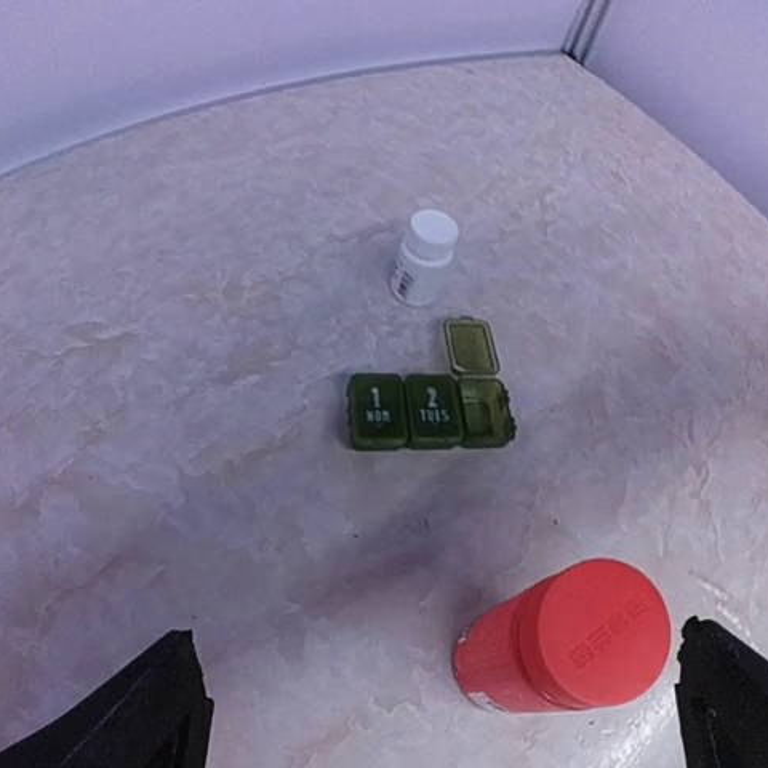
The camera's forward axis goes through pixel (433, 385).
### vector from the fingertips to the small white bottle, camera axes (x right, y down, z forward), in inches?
(-0.3, -4.9, 9.2)

